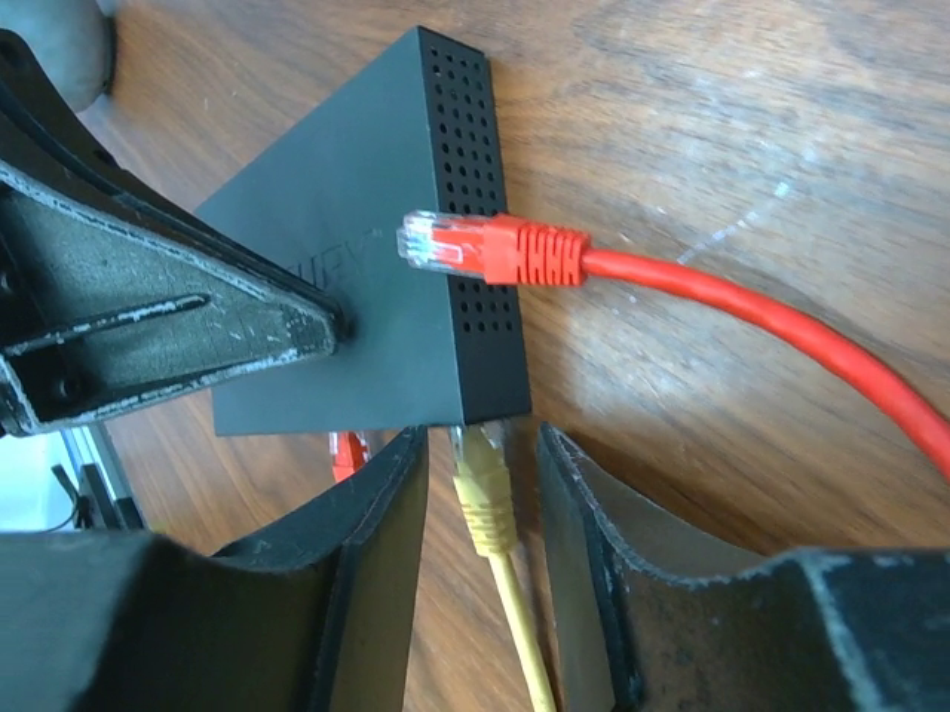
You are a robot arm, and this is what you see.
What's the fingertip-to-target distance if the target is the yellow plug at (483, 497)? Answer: 1.6 cm
